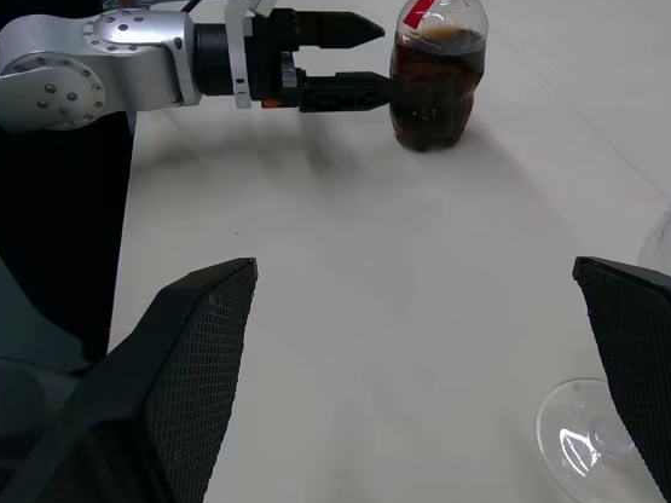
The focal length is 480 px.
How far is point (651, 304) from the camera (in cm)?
7.6
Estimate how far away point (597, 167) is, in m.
0.403
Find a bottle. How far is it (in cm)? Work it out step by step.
Position in the image: (439, 55)
Endpoints: (396, 38), (485, 48)
Size in pixels = √((485 − 396)² + (48 − 38)²) = 90 px
Actual size ≈ 6.6 cm
Depth = focal length × actual size / size in pixels = 480 × 6.6 / 90 = 35.2 cm
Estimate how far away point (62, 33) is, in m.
0.293
